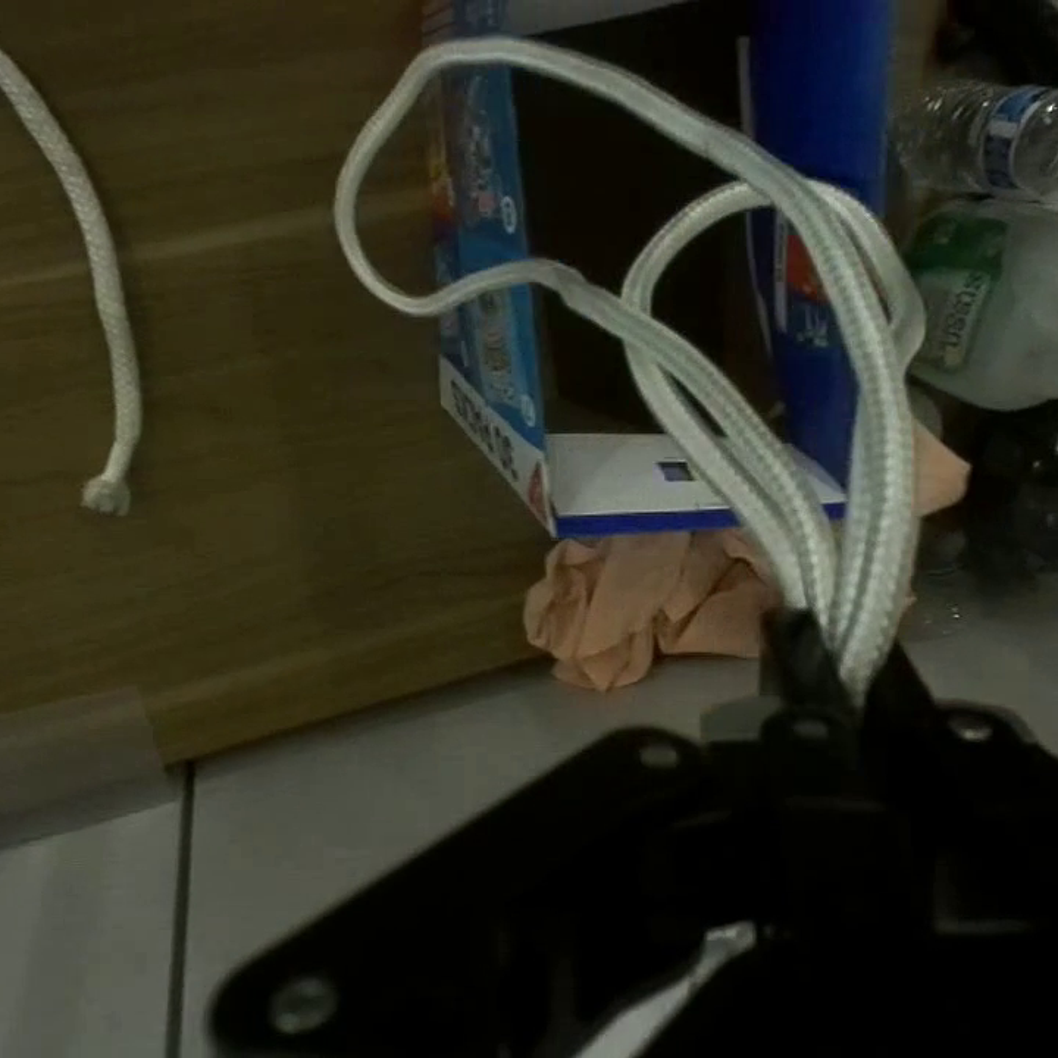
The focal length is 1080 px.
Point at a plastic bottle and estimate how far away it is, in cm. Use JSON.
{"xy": [1044, 144], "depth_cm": 58.5}
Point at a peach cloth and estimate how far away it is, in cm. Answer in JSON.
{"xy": [670, 592], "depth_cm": 74.8}
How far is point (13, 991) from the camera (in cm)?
60.5
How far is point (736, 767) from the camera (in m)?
0.127
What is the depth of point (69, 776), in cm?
69.9
